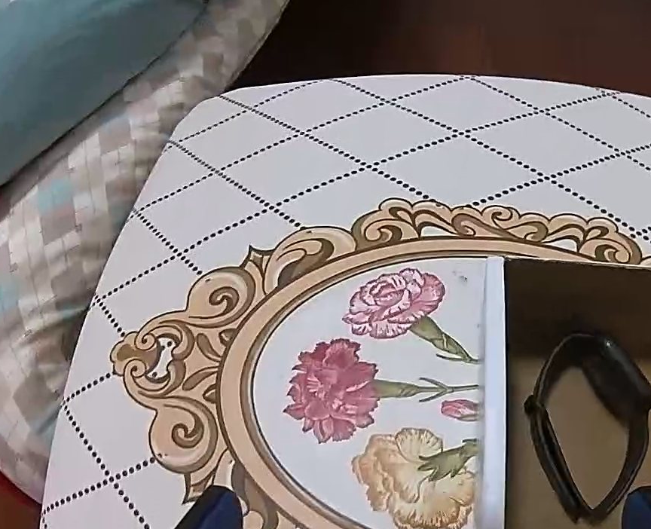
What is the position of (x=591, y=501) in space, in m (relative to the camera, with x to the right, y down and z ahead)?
(0.106, 0.095, 0.146)

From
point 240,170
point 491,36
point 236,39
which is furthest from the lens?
point 491,36

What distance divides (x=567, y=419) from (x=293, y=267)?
0.513 ft

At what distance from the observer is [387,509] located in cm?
16.9

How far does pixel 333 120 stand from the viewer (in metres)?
0.312

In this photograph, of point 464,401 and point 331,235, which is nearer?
point 464,401

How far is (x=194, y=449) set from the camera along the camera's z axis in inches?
8.05

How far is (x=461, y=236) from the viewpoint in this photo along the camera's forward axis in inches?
9.23

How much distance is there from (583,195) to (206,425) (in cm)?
23.8

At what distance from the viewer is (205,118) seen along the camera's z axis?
0.354 metres

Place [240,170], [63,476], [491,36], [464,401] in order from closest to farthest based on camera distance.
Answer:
[464,401] → [63,476] → [240,170] → [491,36]

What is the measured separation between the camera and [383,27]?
1.245 m

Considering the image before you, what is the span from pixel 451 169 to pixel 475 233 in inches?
1.98

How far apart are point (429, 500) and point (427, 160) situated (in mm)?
192

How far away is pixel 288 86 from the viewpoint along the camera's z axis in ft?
1.150

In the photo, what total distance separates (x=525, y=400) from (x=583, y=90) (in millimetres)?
244

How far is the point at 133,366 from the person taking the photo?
0.785 feet

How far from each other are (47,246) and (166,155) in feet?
0.368

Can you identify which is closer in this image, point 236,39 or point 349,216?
point 349,216

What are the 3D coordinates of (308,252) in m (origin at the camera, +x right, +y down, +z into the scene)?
(-0.009, -0.006, 0.251)

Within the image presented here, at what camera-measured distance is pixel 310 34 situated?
4.252ft

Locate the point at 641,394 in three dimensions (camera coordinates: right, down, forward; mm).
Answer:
(118, 46, 139)

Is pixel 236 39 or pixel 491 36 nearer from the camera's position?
pixel 236 39
